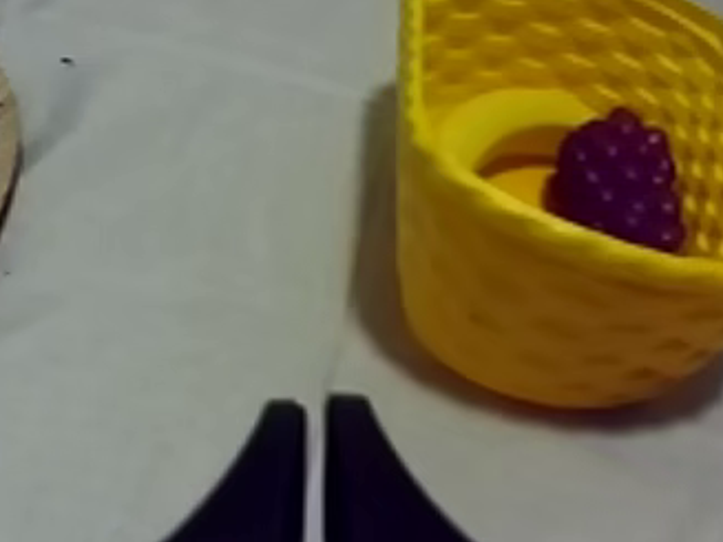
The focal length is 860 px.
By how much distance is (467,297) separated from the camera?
0.967 feet

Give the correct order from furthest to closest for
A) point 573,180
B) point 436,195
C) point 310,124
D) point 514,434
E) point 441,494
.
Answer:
point 310,124, point 573,180, point 514,434, point 441,494, point 436,195

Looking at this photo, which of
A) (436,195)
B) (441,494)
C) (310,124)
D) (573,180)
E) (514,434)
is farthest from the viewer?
(310,124)

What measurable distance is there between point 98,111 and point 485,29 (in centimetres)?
20.0

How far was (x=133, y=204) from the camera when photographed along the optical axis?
0.37 metres

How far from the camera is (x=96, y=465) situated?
0.924ft

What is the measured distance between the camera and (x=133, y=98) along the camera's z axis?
416 millimetres

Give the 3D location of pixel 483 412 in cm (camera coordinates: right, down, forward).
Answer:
(4.8, 5.6, 33.3)

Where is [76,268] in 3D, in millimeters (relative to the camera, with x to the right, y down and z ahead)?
(-116, 0, 337)

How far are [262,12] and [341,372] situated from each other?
0.839ft

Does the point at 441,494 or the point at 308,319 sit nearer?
the point at 441,494

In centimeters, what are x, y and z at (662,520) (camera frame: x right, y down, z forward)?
(11.8, 9.9, 31.3)

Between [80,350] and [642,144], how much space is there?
0.27 meters

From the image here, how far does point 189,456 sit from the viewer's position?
0.29m

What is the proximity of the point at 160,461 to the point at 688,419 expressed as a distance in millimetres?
220

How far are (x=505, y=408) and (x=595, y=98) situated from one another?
193mm

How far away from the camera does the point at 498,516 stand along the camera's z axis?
0.30 m

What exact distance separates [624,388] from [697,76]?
18.7 cm

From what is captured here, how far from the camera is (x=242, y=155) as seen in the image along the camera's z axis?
0.40m

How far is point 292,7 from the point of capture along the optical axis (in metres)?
0.50

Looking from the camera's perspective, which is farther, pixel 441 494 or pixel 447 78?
pixel 447 78

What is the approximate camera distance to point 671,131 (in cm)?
42.1
